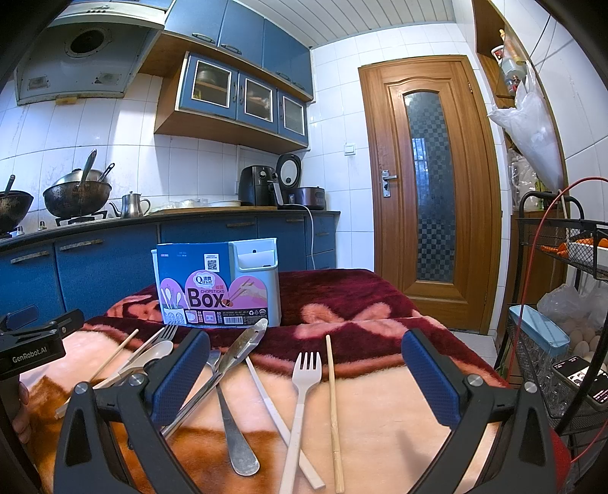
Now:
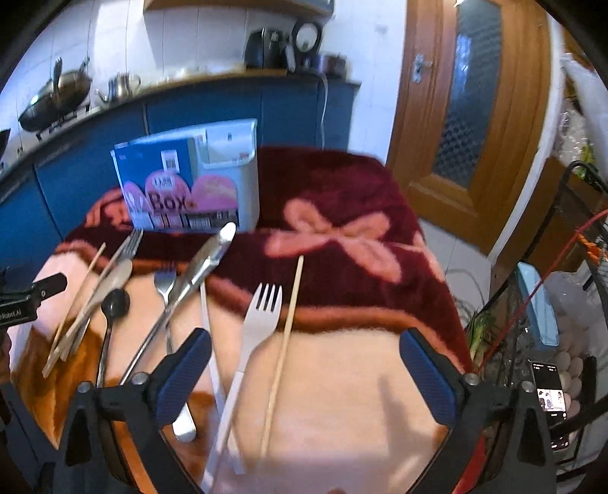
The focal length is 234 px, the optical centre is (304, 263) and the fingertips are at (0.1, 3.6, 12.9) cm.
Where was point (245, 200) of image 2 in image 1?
[273, 300]
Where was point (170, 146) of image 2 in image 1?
[213, 249]
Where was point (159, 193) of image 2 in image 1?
[198, 290]
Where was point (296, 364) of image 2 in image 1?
[345, 398]
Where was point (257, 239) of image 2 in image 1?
[286, 330]
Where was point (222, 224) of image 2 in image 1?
[254, 320]
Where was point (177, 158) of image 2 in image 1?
[218, 260]
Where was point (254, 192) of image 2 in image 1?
[278, 296]
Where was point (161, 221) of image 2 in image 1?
[196, 317]
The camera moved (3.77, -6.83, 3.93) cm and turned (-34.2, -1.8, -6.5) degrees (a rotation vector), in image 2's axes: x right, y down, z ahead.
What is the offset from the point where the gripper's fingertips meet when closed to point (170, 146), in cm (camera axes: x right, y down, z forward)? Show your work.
Match in image 1: (213, 249)
Lens distortion: too large to triangulate
Depth ≈ 18.1 cm
Right of the camera ≈ -13.2 cm
Down from the camera ≈ -11.6 cm
Offset = (right, down, depth) - fingertips = (-13.2, -11.6, 18.1) - (0.1, 3.6, 12.9) = (-13.3, -15.2, 5.2) cm
Would closing now pinch that exact spot? no
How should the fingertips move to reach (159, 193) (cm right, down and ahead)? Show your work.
Match in image 1: (198, 290)
Lens distortion: too large to triangulate
Depth ≈ 21.7 cm
Right of the camera ≈ -16.3 cm
Down from the camera ≈ -7.8 cm
Offset = (right, down, depth) - fingertips = (-16.3, -7.8, 21.7) - (0.1, 3.6, 12.9) = (-16.4, -11.4, 8.8) cm
Would closing now pinch that exact spot? no
